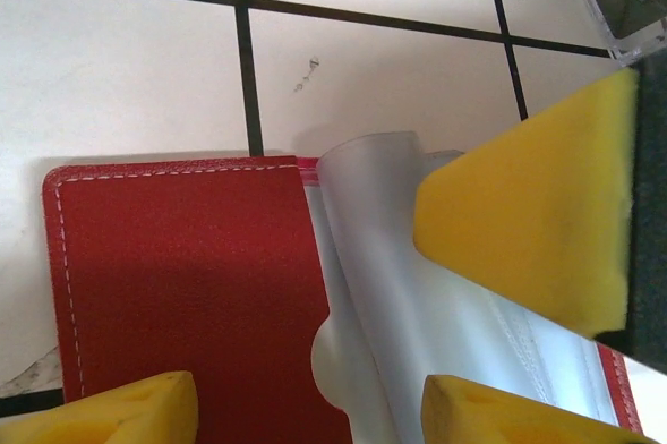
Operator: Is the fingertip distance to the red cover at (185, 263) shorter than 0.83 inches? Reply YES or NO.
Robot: NO.
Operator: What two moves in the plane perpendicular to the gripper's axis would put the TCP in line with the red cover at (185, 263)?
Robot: 1.1 inches left, 0.8 inches up.
